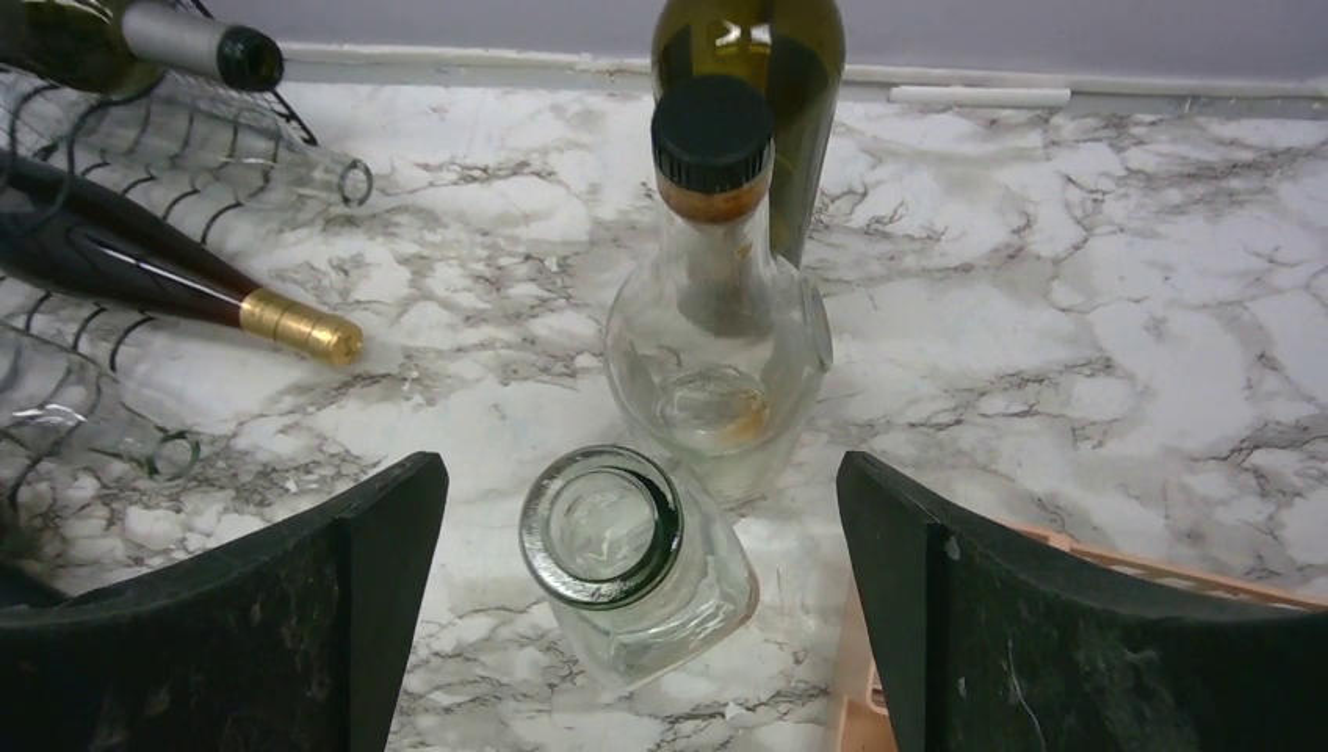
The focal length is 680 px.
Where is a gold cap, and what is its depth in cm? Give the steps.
Position in the image: (279, 320)
Opposite edges: (241, 304), (360, 349)
Size in pixels = sqrt((360 - 241)^2 + (349 - 304)^2) = 127 px
Real size: about 7.1 cm
Depth = focal length * real size / size in pixels = 680 * 7.1 / 127 = 38.0 cm
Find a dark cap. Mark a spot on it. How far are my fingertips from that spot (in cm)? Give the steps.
Where the fingertips would meet: pixel (643, 466), depth: about 14.9 cm
Dark cap: pixel (711, 124), depth: about 15.4 cm
Forward = object depth - fingertip depth = 15.4 - 14.9 = 0.5 cm
Right of the fingertips: about 1.5 cm
Down from the fingertips: about -7.7 cm
Distance = sqrt(forward^2 + right^2 + down^2) = sqrt(0.5^2 + 1.5^2 + (-7.7)^2) = 7.9 cm
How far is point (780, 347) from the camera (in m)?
0.234
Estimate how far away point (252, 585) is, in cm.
8.0
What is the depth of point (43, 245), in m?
0.393
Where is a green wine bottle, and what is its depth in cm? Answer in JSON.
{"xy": [758, 39], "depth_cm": 22.8}
